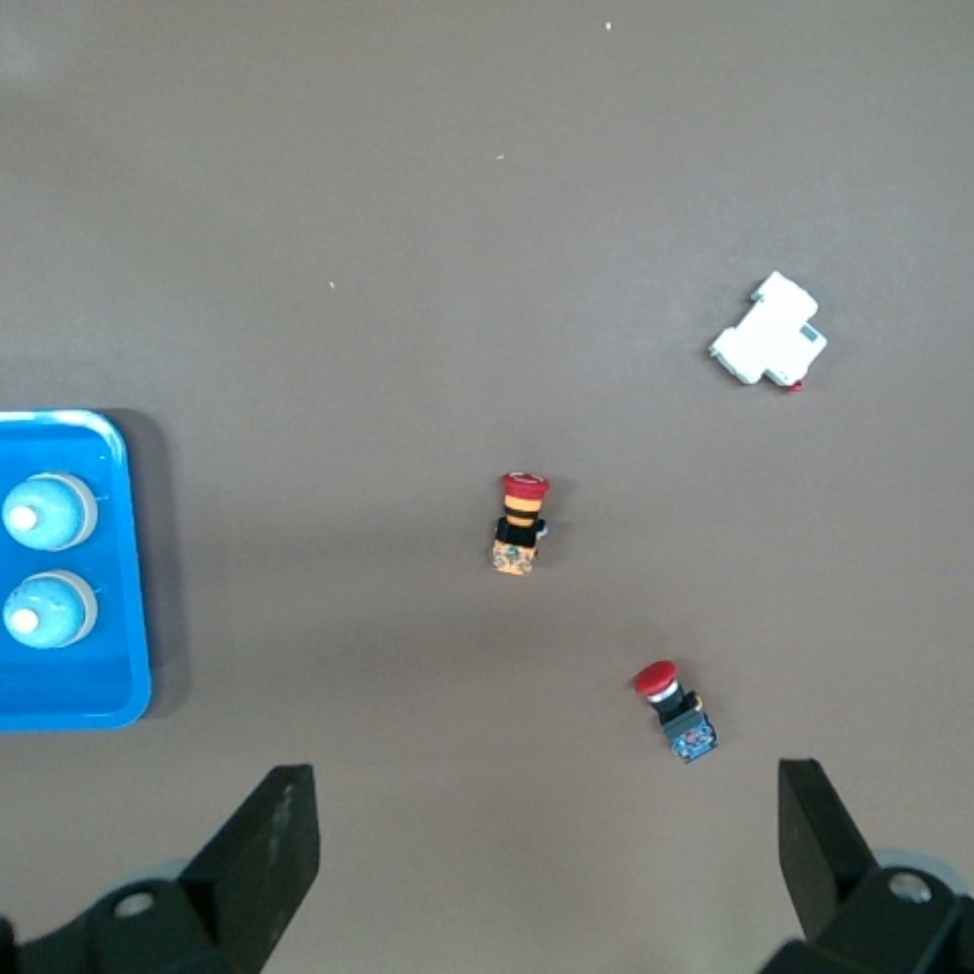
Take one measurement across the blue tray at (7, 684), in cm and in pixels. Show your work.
Physical size: about 26.1 cm
Edges: (48, 412), (48, 729)
Size in pixels = 729 - 412 = 317 px
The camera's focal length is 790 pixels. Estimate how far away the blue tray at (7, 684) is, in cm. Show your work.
Distance from the camera = focal length * physical size / size in pixels = 790 * 26.1 / 317 = 65.0 cm
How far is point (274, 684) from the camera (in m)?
0.670
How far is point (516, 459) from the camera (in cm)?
64.2
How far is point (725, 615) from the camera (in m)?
0.655
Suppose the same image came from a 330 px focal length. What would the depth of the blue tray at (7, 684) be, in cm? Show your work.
Distance from the camera = focal length * physical size / size in pixels = 330 * 26.1 / 317 = 27.2 cm
